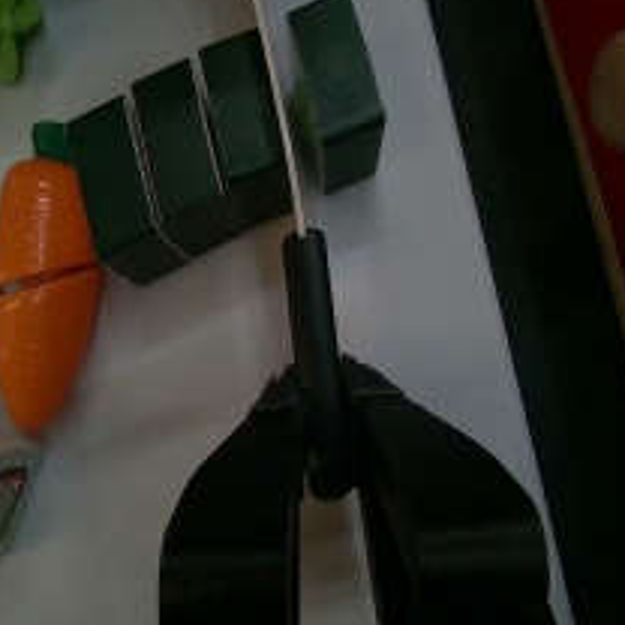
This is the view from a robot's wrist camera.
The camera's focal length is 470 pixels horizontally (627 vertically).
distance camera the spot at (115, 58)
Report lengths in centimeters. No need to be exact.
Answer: 20 cm
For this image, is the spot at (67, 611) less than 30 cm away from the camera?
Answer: Yes
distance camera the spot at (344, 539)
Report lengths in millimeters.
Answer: 170 mm
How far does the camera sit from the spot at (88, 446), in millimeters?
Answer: 178 mm
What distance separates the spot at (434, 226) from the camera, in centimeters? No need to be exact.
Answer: 19 cm
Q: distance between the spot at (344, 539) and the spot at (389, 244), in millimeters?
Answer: 85 mm
